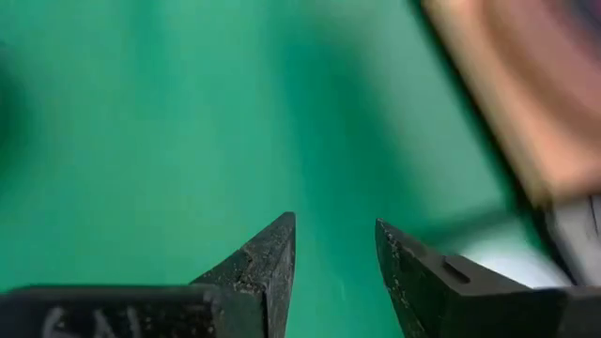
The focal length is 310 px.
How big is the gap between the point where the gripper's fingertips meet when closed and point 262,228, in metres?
0.138

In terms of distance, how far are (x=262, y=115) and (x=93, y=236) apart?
0.527 feet

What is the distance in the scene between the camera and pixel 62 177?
0.206 metres

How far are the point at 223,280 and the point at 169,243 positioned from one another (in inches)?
6.79

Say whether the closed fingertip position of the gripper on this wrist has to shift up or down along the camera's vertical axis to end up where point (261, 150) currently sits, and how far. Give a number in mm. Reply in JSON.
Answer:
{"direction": "up", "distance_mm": 36}

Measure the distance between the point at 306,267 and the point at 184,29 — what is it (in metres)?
0.244

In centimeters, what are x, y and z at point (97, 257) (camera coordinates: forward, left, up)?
(19.7, 13.4, -5.7)

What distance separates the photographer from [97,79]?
0.240m

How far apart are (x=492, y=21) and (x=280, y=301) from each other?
215 mm

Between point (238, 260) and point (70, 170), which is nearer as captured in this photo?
point (238, 260)

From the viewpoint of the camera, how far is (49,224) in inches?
7.62

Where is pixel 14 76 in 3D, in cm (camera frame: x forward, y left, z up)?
(22.1, 21.0, 6.8)

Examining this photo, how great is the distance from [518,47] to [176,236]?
257 millimetres

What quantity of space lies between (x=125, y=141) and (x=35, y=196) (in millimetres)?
65

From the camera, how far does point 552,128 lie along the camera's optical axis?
0.173 m

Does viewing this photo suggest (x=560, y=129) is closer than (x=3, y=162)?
Yes

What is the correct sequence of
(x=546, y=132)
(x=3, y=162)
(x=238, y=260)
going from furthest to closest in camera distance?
1. (x=3, y=162)
2. (x=546, y=132)
3. (x=238, y=260)

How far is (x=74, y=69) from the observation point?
23.6 centimetres

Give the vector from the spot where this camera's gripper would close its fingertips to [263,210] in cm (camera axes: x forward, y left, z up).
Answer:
(13.5, 4.1, -1.4)

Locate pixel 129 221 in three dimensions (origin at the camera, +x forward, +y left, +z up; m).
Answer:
(0.211, 0.120, -0.035)

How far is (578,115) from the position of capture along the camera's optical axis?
175 millimetres

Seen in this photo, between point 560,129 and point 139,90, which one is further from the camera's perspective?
point 139,90

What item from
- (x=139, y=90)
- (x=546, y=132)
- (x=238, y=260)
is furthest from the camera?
(x=139, y=90)

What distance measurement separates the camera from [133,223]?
0.692 ft

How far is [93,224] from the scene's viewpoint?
20.2cm

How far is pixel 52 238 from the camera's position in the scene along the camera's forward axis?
0.191 meters

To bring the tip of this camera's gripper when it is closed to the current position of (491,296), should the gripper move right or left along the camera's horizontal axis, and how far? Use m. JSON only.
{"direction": "right", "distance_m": 0.020}
